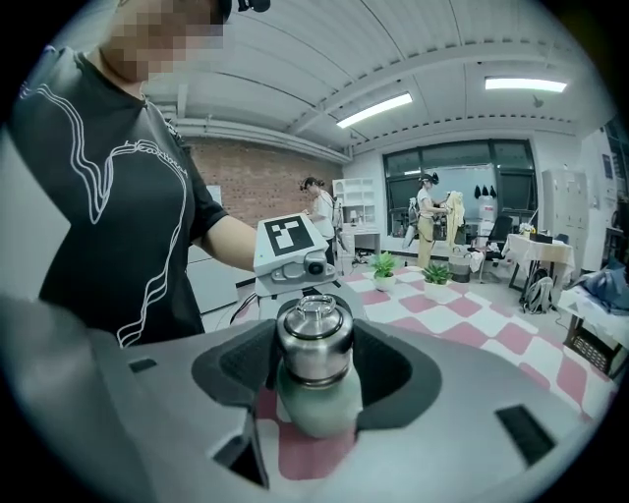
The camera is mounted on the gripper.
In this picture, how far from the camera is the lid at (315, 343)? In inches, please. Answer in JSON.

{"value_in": 2.9}

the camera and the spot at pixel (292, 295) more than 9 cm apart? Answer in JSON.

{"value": true}

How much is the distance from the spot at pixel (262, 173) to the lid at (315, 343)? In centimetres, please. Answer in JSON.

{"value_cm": 286.9}

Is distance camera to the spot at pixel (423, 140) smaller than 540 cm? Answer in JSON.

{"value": true}

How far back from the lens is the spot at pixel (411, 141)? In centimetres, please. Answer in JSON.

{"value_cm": 243.2}

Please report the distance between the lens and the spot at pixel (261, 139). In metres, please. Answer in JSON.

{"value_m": 2.099}

